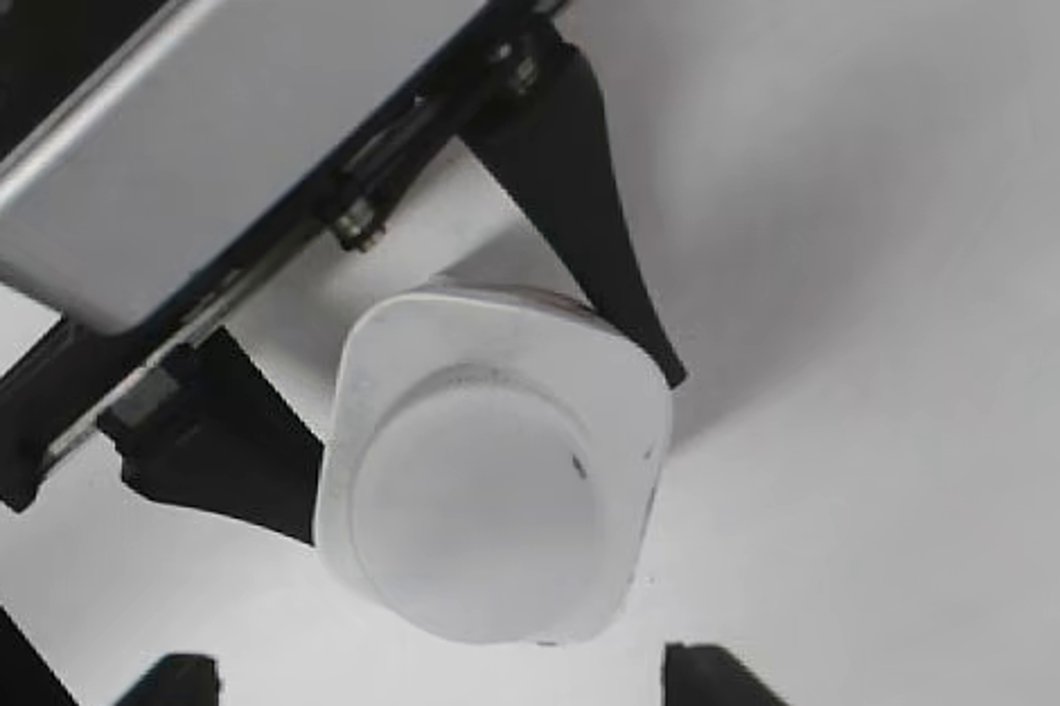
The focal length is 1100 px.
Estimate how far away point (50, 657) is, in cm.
31.4
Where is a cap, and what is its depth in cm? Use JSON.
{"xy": [470, 474], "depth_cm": 16.9}
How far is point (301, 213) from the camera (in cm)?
19.2
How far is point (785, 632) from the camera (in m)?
0.282
